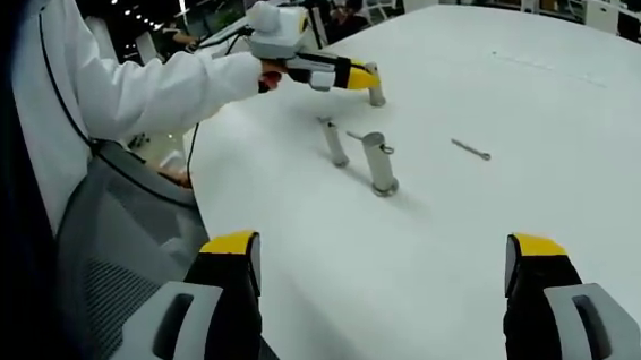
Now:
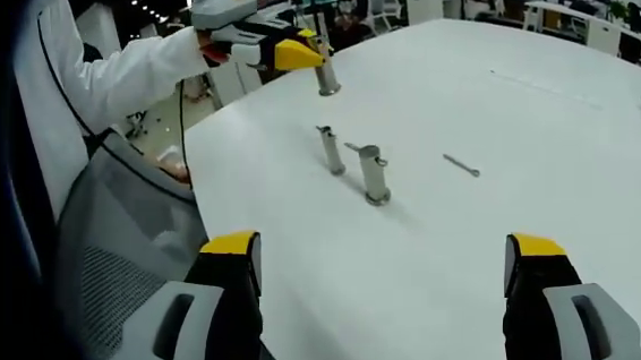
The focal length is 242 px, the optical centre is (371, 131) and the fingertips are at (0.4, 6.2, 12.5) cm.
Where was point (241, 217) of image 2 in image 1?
[245, 218]
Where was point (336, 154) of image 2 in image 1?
[339, 145]
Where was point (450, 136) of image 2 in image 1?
[456, 120]
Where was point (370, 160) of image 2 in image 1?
[375, 148]
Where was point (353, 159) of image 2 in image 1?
[357, 148]
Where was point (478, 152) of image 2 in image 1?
[486, 135]
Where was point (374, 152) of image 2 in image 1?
[378, 139]
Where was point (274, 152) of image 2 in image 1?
[276, 147]
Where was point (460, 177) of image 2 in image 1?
[470, 162]
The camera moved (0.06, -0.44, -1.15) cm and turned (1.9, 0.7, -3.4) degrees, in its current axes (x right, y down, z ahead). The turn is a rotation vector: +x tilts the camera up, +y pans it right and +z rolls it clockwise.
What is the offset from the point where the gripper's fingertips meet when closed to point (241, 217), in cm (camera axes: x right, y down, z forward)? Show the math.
In image 1: (245, 218)
Lens distortion: too large to triangulate
Estimated depth: about 24.4 cm
Right of the camera: about -15.5 cm
Down from the camera: about 10.3 cm
From the fingertips = (right, down, depth) - fingertips = (-15.5, 10.3, 24.4) - (0.4, 6.2, 12.5) = (-15.9, 4.1, 11.9) cm
Between the fingers? no
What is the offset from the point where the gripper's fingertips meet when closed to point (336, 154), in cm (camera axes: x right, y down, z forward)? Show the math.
In image 1: (339, 145)
Lens distortion: small
Corrected for the turn = (339, 145) rotated by (-1.9, -0.7, 3.4) degrees = (335, 151)
Parallax in y = 151 - 154 = -3 px, too small to triangulate
Estimated depth: about 27.5 cm
Right of the camera = (x - centre x) * depth / focal length = (336 - 371) * 27.5 / 242 = -4.0 cm
Down from the camera = (y - centre y) * depth / focal length = (154 - 131) * 27.5 / 242 = 2.6 cm
From the fingertips = (right, down, depth) - fingertips = (-4.0, 2.6, 27.5) - (0.4, 6.2, 12.5) = (-4.4, -3.6, 15.0) cm
Between the fingers? no
